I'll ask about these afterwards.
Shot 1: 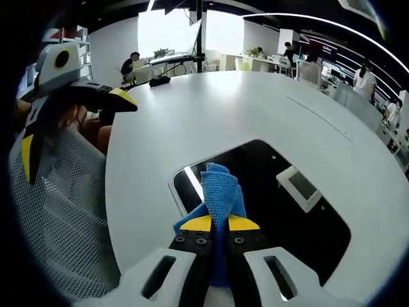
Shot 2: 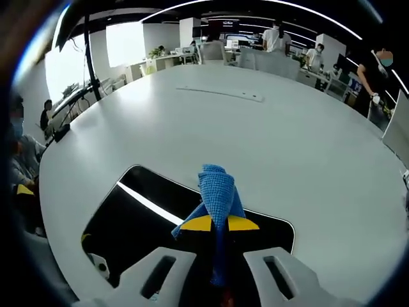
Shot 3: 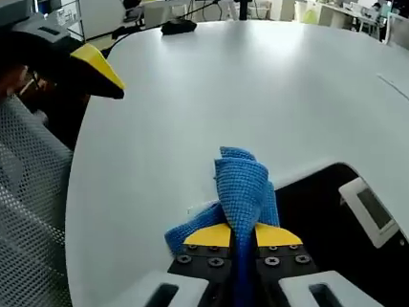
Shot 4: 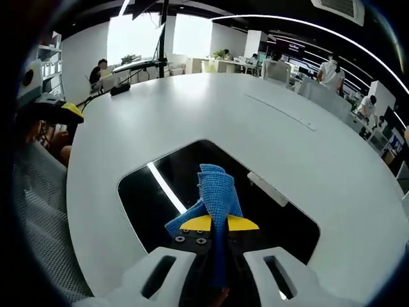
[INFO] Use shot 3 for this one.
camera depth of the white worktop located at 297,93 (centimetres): 24.8
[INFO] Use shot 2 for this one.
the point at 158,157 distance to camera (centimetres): 19.3
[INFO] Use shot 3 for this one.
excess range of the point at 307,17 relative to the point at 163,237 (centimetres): 282.5
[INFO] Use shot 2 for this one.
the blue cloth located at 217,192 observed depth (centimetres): 10.4
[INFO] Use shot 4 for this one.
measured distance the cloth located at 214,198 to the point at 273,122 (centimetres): 28.8
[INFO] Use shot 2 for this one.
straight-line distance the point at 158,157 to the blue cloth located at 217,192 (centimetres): 12.6
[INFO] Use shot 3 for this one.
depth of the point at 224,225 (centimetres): 10.6
